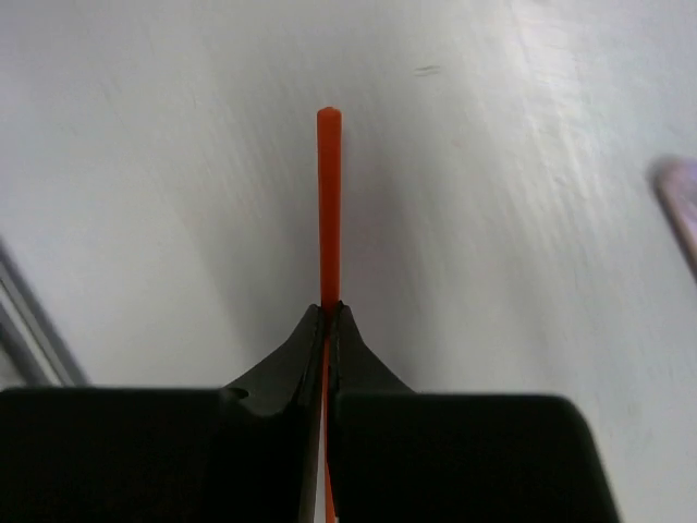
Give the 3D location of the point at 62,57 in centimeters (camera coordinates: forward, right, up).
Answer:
(16.4, -11.1, 8.2)

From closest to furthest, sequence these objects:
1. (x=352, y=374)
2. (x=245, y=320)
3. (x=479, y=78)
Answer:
(x=352, y=374), (x=479, y=78), (x=245, y=320)

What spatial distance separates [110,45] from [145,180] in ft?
0.166

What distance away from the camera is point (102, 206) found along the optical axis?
0.181 m

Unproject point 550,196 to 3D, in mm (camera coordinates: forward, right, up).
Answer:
(143, 68, 24)

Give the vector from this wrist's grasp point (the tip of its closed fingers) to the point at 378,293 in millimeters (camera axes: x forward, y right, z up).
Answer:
(18, 18, 7)

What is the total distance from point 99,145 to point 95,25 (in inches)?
1.72

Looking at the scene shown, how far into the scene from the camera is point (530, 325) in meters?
0.159

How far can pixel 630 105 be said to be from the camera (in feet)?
0.428

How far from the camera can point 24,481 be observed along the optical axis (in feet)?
0.097

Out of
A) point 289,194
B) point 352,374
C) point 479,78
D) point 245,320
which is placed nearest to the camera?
point 352,374

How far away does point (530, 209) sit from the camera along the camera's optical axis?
0.479 ft

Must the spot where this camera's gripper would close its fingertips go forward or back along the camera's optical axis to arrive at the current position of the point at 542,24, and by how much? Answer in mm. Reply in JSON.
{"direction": "back", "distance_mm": 21}

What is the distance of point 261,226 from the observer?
0.168 m

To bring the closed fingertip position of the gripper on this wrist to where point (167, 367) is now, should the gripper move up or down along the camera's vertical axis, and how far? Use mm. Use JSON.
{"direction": "down", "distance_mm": 31}

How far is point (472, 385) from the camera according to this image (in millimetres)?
171

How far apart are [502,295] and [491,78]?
7.5 cm

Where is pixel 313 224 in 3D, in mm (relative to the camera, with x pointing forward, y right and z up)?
(164, -14, 16)

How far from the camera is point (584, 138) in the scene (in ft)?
0.446

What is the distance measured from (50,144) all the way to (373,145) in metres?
0.137

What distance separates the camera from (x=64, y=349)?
8.44 inches

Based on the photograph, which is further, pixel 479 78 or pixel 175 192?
pixel 175 192

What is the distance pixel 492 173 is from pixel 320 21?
0.077 meters

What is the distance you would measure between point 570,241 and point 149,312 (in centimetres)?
17.6

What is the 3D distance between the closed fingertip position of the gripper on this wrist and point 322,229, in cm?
3.4

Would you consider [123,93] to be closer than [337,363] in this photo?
No

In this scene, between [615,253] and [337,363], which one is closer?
[337,363]
